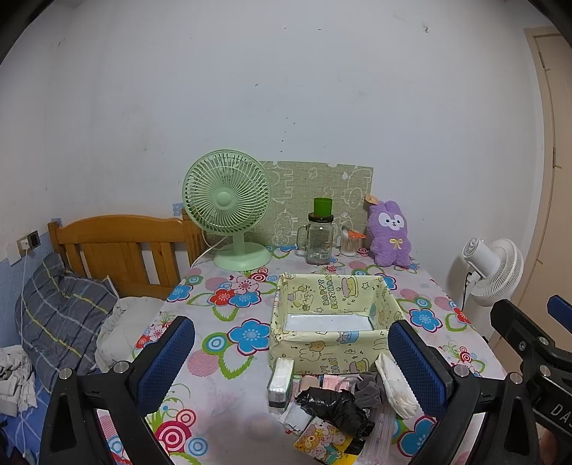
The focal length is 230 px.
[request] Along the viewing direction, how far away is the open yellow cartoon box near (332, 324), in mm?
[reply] 409
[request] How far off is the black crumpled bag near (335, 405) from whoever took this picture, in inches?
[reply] 8.3
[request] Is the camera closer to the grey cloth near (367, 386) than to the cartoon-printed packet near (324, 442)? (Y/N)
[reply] N
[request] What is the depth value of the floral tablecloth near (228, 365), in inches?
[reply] 12.6
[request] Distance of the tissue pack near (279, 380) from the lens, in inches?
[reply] 9.0
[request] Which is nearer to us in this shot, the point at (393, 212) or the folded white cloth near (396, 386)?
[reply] folded white cloth near (396, 386)
